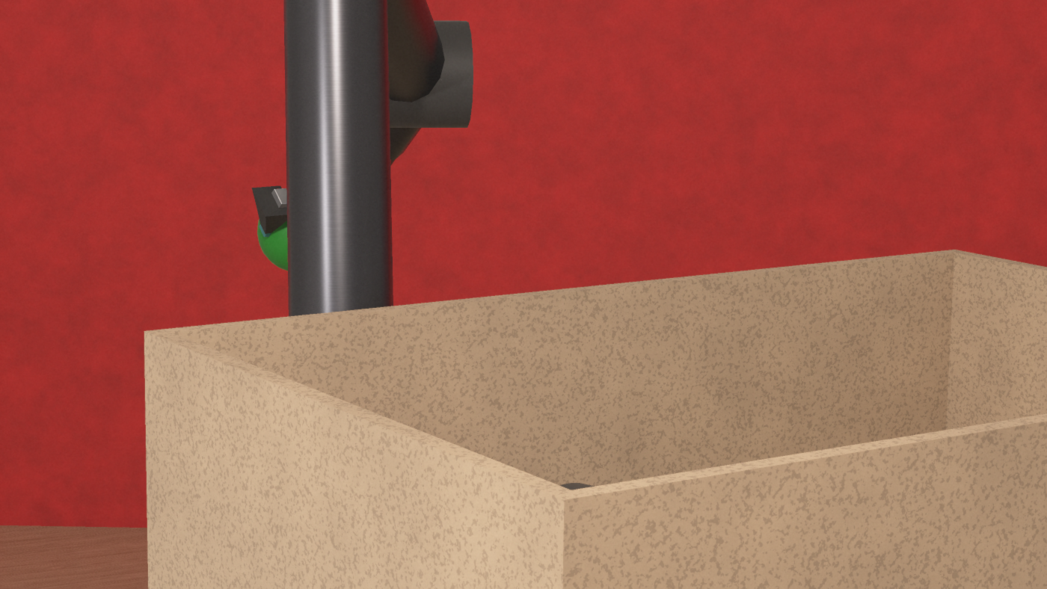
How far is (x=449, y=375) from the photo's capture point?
1304 mm

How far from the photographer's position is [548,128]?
4.285 metres

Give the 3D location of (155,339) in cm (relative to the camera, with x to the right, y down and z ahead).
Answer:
(-19.7, 2.4, 119.2)

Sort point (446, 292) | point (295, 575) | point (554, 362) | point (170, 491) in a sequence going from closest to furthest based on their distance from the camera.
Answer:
point (295, 575), point (170, 491), point (554, 362), point (446, 292)

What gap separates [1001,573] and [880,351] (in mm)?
480

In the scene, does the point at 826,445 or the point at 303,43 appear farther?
the point at 826,445

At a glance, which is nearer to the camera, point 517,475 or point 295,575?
point 517,475

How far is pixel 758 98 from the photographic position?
4270mm

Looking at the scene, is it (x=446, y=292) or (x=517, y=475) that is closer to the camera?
(x=517, y=475)

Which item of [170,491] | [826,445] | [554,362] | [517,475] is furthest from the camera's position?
[826,445]

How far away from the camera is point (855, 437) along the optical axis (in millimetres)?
1491

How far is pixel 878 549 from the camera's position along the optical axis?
974 millimetres

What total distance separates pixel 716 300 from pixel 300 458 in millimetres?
420

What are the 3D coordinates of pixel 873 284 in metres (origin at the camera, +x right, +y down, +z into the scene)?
(0.232, -0.007, 1.478)

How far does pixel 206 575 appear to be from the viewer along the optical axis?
1163 millimetres

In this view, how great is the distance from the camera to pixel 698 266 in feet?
14.200

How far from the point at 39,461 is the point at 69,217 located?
0.493m

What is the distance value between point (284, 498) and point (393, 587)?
0.106m

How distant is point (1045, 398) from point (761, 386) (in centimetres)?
18.9

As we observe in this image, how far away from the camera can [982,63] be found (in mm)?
4253

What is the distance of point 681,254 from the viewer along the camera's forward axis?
14.188ft

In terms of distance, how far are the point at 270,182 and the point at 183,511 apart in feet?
10.377

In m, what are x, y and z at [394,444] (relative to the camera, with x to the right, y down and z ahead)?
(-0.057, 0.066, 0.984)
